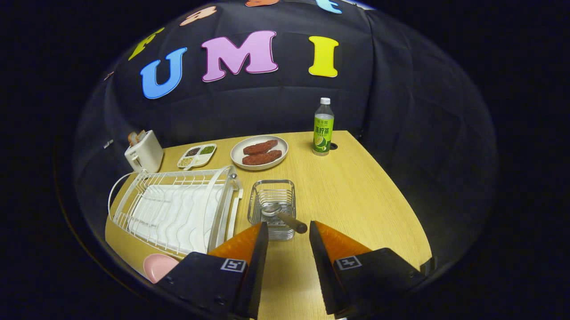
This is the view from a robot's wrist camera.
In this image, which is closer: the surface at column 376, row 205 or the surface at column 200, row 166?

Closer: the surface at column 376, row 205

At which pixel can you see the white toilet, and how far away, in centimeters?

I can't find the white toilet in this picture.

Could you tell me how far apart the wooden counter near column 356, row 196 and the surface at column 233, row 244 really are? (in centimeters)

Approximately 32.5 cm.

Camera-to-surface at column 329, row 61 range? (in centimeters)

Approximately 50.3 cm.

